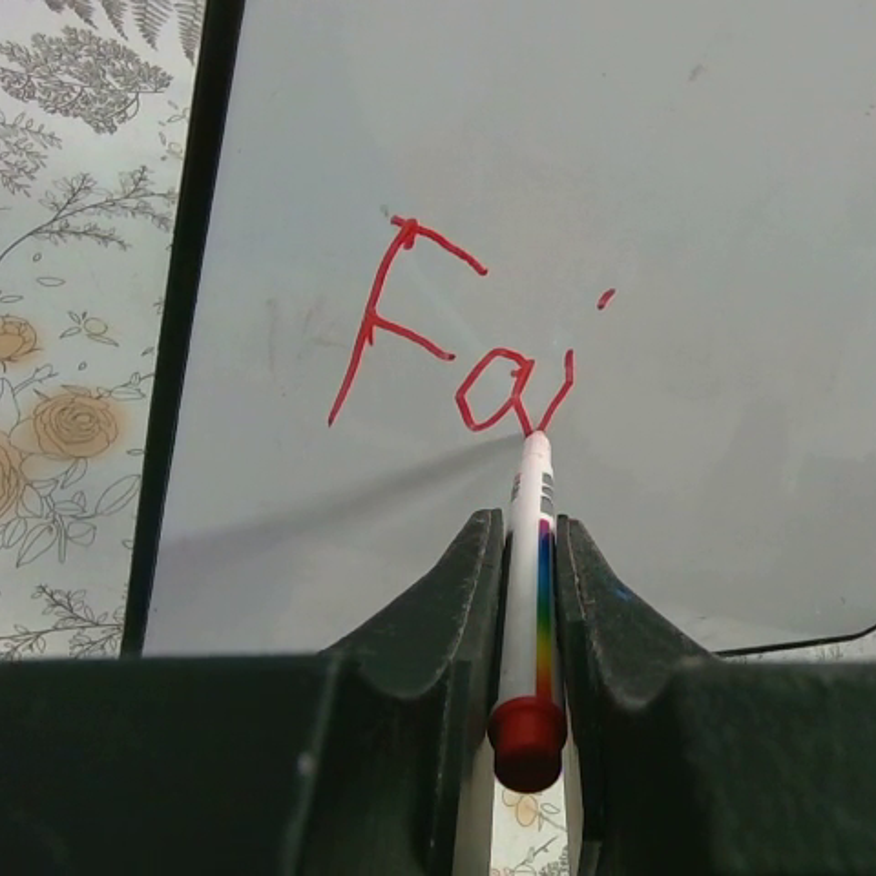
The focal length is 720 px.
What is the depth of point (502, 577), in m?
0.125
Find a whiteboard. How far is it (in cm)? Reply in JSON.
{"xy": [853, 210], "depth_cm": 20.0}
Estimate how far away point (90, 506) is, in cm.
25.6
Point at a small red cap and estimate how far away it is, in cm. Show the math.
Pixel: (528, 725)
Edge pixels: (527, 698), (527, 792)
Size in the image = 792 − 698 = 94 px
Actual size ≈ 1.1 cm
Distance = focal length × actual size / size in the image = 720 × 1.1 / 94 = 8.4 cm
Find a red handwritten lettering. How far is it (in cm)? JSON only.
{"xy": [411, 229], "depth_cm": 15.4}
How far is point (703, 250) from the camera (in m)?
0.190
